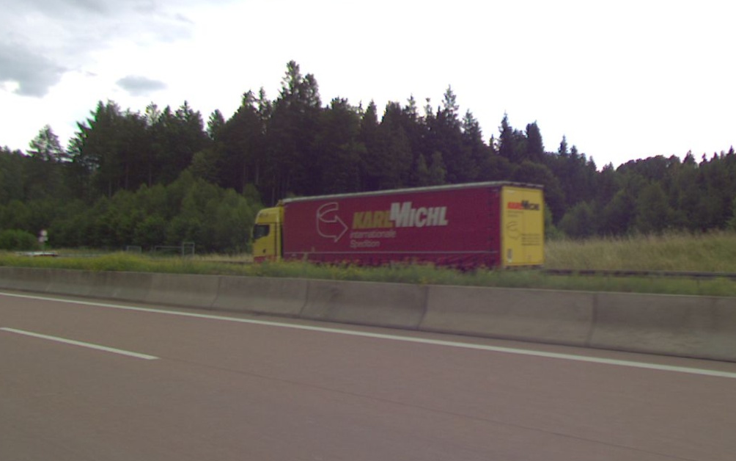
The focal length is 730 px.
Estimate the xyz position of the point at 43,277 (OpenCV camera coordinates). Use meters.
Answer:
(-10.89, 1.54, 26.61)

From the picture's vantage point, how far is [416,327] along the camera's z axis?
13.0 metres

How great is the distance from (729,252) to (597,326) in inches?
989

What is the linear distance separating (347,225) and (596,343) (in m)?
23.0

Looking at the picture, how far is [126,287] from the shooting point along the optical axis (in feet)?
71.7

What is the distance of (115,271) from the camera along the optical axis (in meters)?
22.7

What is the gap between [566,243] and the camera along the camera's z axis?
2519cm

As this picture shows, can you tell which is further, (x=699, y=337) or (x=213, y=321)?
(x=213, y=321)

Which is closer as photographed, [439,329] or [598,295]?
[598,295]

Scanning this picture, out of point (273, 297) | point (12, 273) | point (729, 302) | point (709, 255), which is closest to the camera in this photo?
point (729, 302)

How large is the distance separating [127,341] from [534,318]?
6.43m

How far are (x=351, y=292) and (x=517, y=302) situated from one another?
409 cm

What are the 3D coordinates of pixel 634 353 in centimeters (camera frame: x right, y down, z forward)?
(360, 161, 950)

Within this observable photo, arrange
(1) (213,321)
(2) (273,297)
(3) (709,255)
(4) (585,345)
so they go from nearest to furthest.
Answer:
(4) (585,345), (1) (213,321), (2) (273,297), (3) (709,255)

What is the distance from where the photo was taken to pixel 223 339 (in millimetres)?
12055

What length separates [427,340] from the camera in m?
11.3

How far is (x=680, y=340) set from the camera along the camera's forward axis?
9335 mm

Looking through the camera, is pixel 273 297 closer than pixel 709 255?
Yes

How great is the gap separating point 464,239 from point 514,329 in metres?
16.1

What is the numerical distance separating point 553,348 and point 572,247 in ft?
53.1

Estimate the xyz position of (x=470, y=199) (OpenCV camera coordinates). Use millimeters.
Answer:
(3921, -1148, 27294)

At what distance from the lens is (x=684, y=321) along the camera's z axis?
9449 mm

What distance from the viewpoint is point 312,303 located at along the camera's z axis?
15.5 metres
